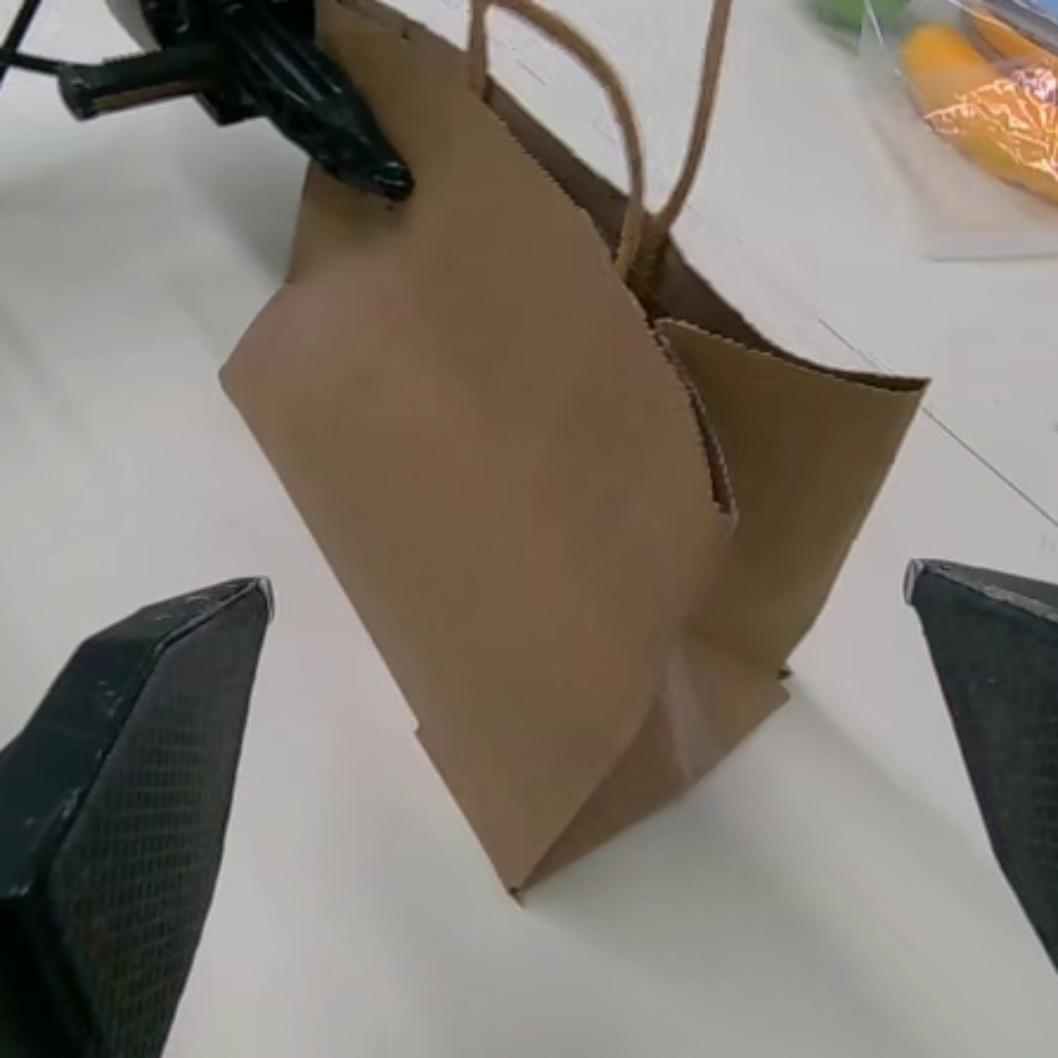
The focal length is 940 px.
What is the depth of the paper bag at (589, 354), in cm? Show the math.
Actual size ≈ 21.6 cm
Edge pixels: (403, 17), (781, 701)
Apparent size = sqrt((781 - 403)^2 + (701 - 17)^2) = 781 px
Distance = focal length * actual size / apparent size = 940 * 21.6 / 781 = 26.0 cm
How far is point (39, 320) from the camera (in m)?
0.351
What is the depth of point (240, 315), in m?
0.362
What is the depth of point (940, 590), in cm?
9.5
